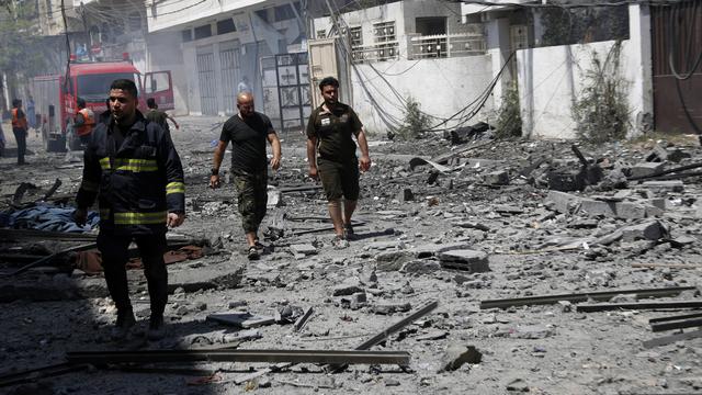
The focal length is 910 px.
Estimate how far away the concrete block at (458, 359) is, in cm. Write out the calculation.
Endpoints: (440, 366), (482, 354)
Actual span ≈ 26.0 cm
Span in pixels = √((482 − 440)² + (366 − 354)²) = 44 px
Depth = focal length × actual span ÷ span in pixels = 910 × 26.0 ÷ 44 = 537.7 cm
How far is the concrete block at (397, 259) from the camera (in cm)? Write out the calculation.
Endpoints: (375, 263), (415, 258)
Actual span ≈ 37.5 cm
Span in pixels = √((415 − 375)² + (263 − 258)²) = 40 px
Depth = focal length × actual span ÷ span in pixels = 910 × 37.5 ÷ 40 = 853.1 cm
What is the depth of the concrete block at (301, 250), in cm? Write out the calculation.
Endpoints: (290, 249), (317, 249)
Actual span ≈ 29.2 cm
Span in pixels = 317 − 290 = 27 px
Depth = focal length × actual span ÷ span in pixels = 910 × 29.2 ÷ 27 = 984.1 cm
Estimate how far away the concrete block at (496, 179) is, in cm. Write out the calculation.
Endpoints: (483, 178), (509, 178)
Actual span ≈ 38.3 cm
Span in pixels = 509 − 483 = 26 px
Depth = focal length × actual span ÷ span in pixels = 910 × 38.3 ÷ 26 = 1340.5 cm
